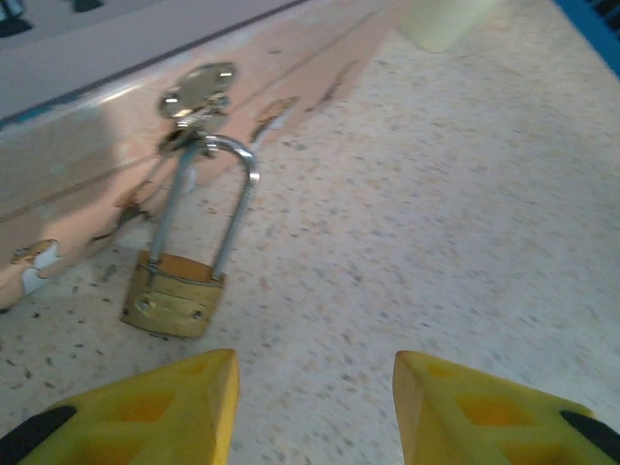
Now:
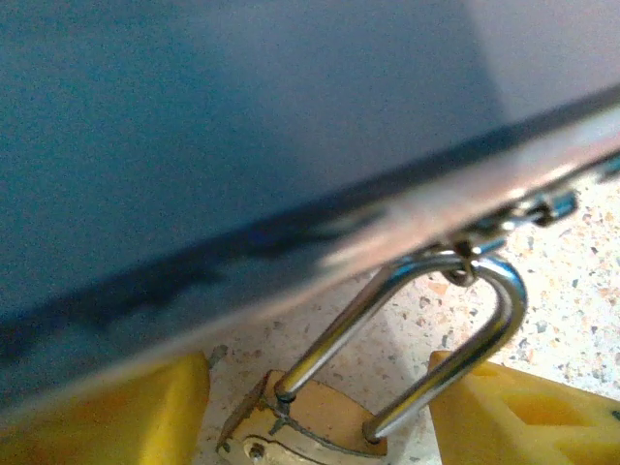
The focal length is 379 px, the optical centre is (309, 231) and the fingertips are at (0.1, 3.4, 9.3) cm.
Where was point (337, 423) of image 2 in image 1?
[190, 272]
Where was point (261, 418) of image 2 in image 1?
[140, 276]
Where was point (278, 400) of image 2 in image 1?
[148, 263]
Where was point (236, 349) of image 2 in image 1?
[121, 265]
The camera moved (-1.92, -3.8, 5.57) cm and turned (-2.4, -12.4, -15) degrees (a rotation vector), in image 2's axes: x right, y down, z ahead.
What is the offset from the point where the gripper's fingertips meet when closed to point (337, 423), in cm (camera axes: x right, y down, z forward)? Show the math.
Match in image 1: (190, 272)
Lens distortion: small
Corrected for the turn = (190, 272) rotated by (2.4, 12.4, 15) degrees = (271, 234)
Shift in y = 234 - 423 = -189 px
Pixels from centre = 234 - 231 = 3 px
Depth = (focal length × move down - pixels from centre × move ahead) / shift = (379 × (-3.8) - 3 × 5.57) / (-189) = (-1440.2 - 16.71) / (-189) = -1456.91 / (-189) = 7.7 cm
Right of the camera = (x - centre x) × depth / focal length = (337 - 309) × 7.7 / 379 = 0.6 cm
Down from the camera = (y - centre y) × depth / focal length = (423 - 231) × 7.7 / 379 = 3.9 cm
Offset = (right, down, depth) - fingertips = (0.6, 3.9, 7.7) - (0.1, 3.4, 9.3) = (0.5, 0.5, -1.6) cm
Would closing now pinch that exact spot? yes
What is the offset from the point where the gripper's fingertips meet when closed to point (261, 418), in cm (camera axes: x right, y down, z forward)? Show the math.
Match in image 1: (140, 276)
Lens distortion: small
Corrected for the turn = (140, 276) rotated by (2.4, 12.4, 15) degrees = (227, 226)
Shift in y = 226 - 418 = -192 px
Pixels from centre = 226 - 231 = -5 px
Depth = (focal length × move down - pixels from centre × move ahead) / shift = (379 × (-3.8) - (-5) × 5.57) / (-192) = (-1440.2 - (-27.85)) / (-192) = -1412.35 / (-192) = 7.4 cm
Right of the camera = (x - centre x) × depth / focal length = (261 - 309) × 7.4 / 379 = -0.9 cm
Down from the camera = (y - centre y) × depth / focal length = (418 - 231) × 7.4 / 379 = 3.7 cm
Offset = (right, down, depth) - fingertips = (-0.9, 3.7, 7.4) - (0.1, 3.4, 9.3) = (-1.0, 0.3, -1.9) cm
Would closing now pinch that exact spot? yes
